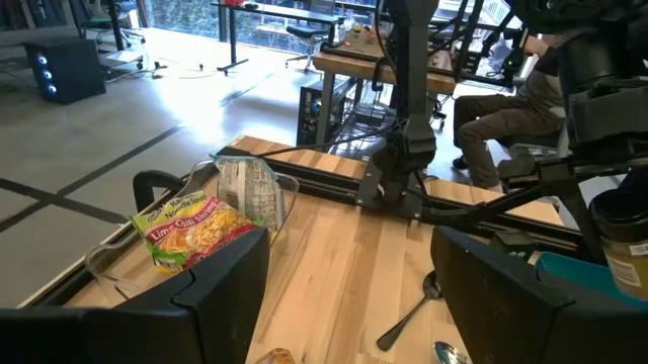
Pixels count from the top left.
Which has the larger depth value, the bottle at column 620, row 238 or the spot at pixel column 329, row 110?
spot at pixel column 329, row 110
Camera distance of the spot at pixel column 625, row 337 (mm)? Leave out the unit.
46
Assess if the spot at pixel column 41, row 62 is at a larger distance from the camera than the spot at pixel column 592, row 75.
yes
How far off is the spot at pixel column 242, row 332 from whoever took this picture (mm)? Leave out the unit.
81
How far off is the spot at pixel column 242, row 332 from the bottle at column 620, row 238 (mm)? Leave out the unit.
328
depth from camera for the spot at pixel column 93, row 82
Use mm. Leave out the unit.
3188
